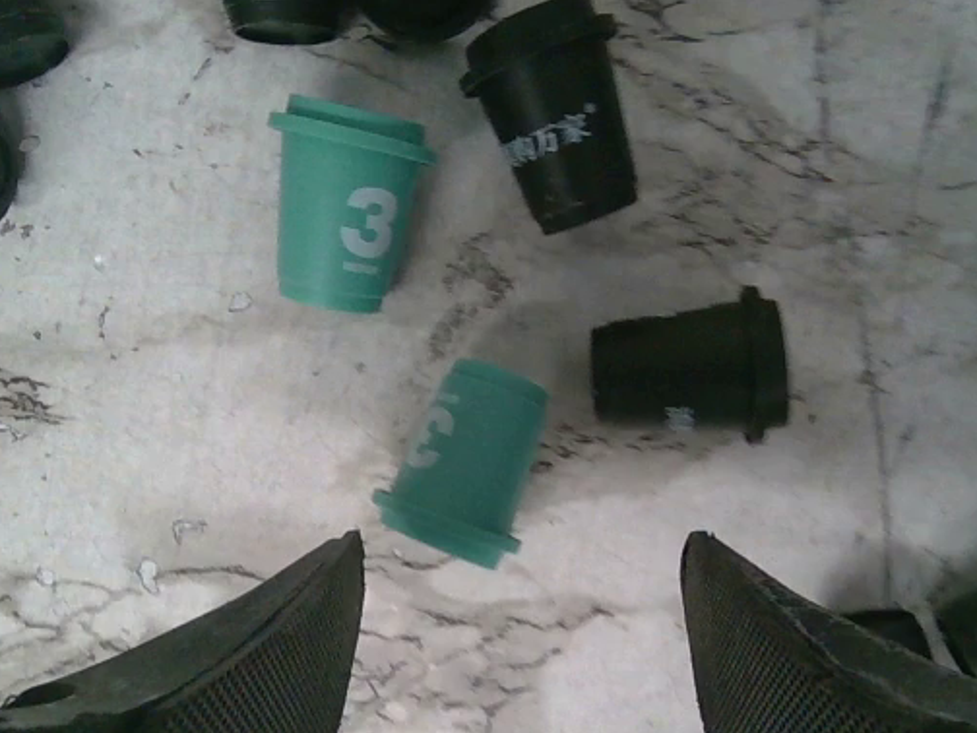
Q1. Does the tipped teal capsule at pixel (468, 462) lie closer than 1.3 centimetres to the tips of the claw? (yes/no)
A1. No

